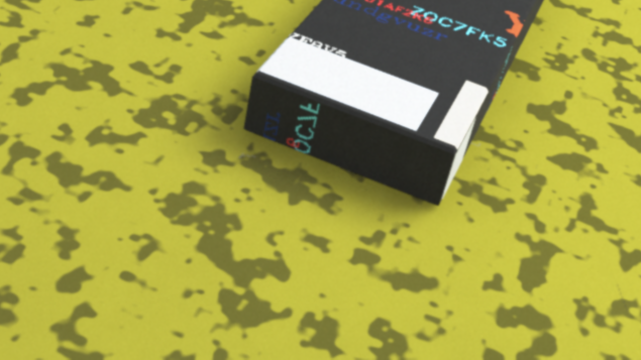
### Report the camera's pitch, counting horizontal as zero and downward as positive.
39 degrees

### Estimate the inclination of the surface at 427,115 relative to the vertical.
90 degrees

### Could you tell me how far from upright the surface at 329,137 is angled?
0 degrees

